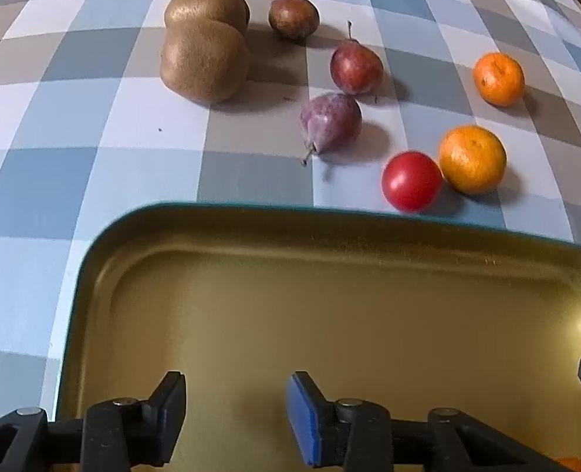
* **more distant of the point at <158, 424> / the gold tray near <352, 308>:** the gold tray near <352, 308>
